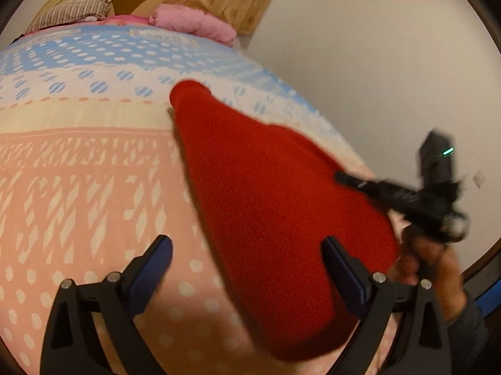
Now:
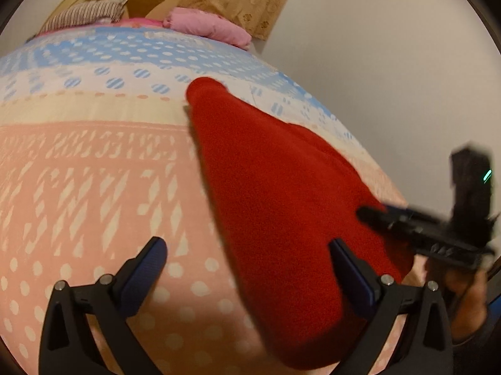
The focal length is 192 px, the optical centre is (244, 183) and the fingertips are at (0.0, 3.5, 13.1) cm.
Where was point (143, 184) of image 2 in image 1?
[128, 190]
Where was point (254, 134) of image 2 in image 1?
[237, 135]
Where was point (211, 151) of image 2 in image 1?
[195, 154]
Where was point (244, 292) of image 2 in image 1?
[233, 291]
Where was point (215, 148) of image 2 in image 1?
[199, 150]
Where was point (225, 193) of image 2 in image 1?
[210, 195]
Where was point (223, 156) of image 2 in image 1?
[207, 158]
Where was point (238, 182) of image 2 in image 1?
[223, 184]
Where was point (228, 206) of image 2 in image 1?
[212, 208]
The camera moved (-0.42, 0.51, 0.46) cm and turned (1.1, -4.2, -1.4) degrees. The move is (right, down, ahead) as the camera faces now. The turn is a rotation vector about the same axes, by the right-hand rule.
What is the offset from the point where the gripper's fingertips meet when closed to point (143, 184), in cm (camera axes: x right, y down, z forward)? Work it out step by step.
Same point in image 1: (128, 190)
Lens distortion: too large to triangulate
Depth by eye ≈ 13.4 cm
Right of the camera ≈ -7.8 cm
Down from the camera ≈ 0.1 cm
From the fingertips = (right, down, depth) - fingertips = (-7.8, 0.1, 13.4) - (0.0, 3.5, 13.1) = (-7.8, -3.4, 0.3) cm
Would closing now pinch that exact spot? no
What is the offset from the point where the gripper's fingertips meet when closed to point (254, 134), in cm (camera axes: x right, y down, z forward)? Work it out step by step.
Same point in image 1: (237, 135)
Lens distortion: small
Corrected for the turn = (237, 135) rotated by (-1.1, 4.2, 1.4) degrees = (252, 139)
Parallax in y = 139 - 134 = 5 px, too small to triangulate
Depth by eye ≈ 14.8 cm
Right of the camera = (x - centre x) · depth / focal length = (254 - 244) · 14.8 / 192 = 0.8 cm
Down from the camera = (y - centre y) · depth / focal length = (134 - 183) · 14.8 / 192 = -3.8 cm
From the fingertips = (right, down, depth) - fingertips = (0.8, -3.8, 14.8) - (0.0, 3.5, 13.1) = (0.8, -7.3, 1.7) cm
Would closing now pinch that exact spot? no
